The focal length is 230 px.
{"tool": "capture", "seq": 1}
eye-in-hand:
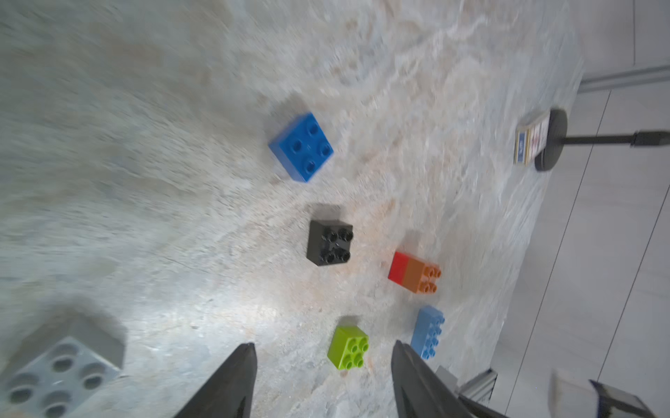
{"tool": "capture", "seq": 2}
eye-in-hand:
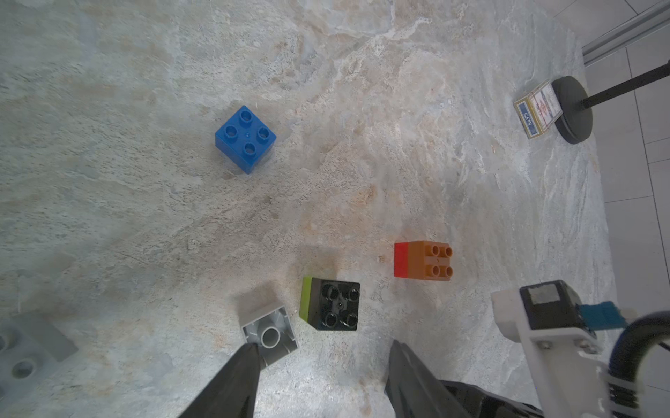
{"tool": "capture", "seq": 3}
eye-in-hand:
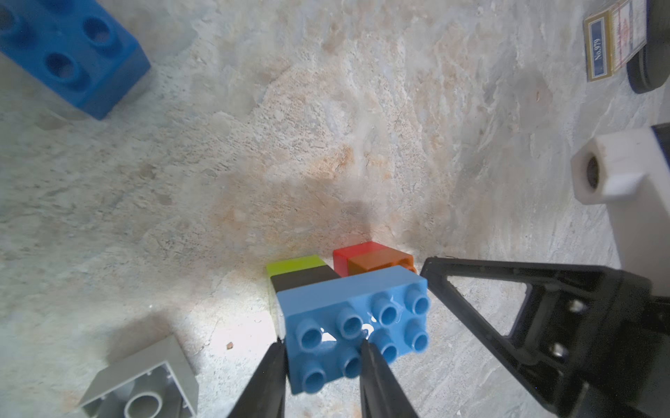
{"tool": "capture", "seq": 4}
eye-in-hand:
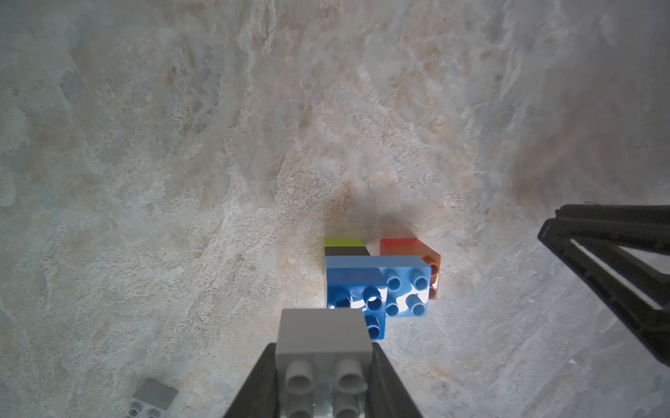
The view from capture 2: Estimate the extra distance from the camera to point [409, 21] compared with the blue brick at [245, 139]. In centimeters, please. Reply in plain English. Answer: How much farther point [409, 21] is than the blue brick at [245, 139] from the camera: 11.5 cm.
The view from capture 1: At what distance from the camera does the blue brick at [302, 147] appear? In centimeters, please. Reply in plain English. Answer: From where the picture was taken, the blue brick at [302, 147] is about 15.1 cm away.
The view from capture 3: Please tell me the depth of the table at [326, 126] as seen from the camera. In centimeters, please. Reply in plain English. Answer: The camera depth at the table at [326, 126] is 13.2 cm.
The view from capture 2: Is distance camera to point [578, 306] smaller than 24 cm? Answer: Yep
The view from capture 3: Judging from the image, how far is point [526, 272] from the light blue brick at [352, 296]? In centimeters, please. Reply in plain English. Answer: The estimated distance from the light blue brick at [352, 296] to point [526, 272] is 11.9 cm.
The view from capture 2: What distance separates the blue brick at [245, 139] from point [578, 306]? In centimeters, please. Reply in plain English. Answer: From the blue brick at [245, 139] to point [578, 306] it is 24.1 cm.
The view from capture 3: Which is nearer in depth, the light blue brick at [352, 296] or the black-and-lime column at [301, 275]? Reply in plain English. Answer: Of the light blue brick at [352, 296] and the black-and-lime column at [301, 275], the camera is closer to the light blue brick.
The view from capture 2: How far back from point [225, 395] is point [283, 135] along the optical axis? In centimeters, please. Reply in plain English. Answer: With point [225, 395] set to zero depth, point [283, 135] sits at 12.9 cm.
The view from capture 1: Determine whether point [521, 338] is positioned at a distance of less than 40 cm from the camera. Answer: Nope
